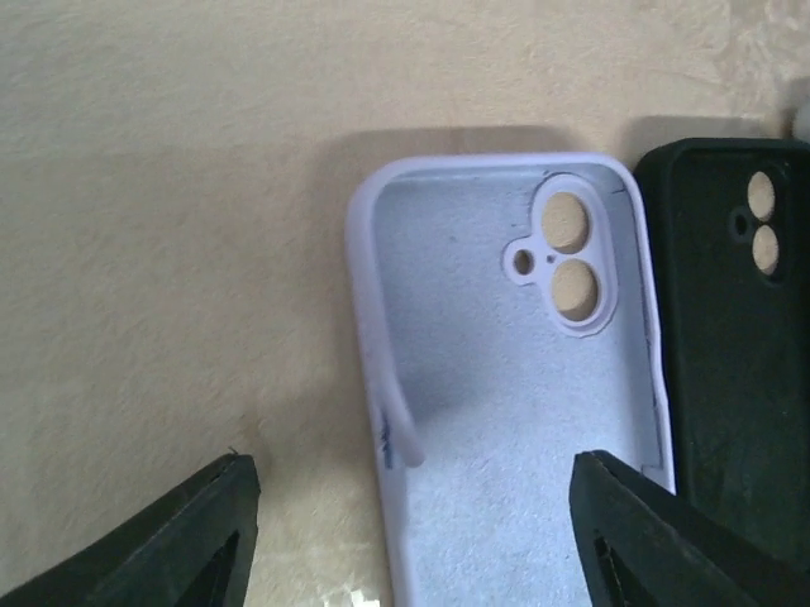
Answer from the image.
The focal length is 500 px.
tool tip to the black case at (735, 329) along axis = 6.2 centimeters.
the black case at (735, 329) L-R distance from jaws = Right by 9.9 centimeters.
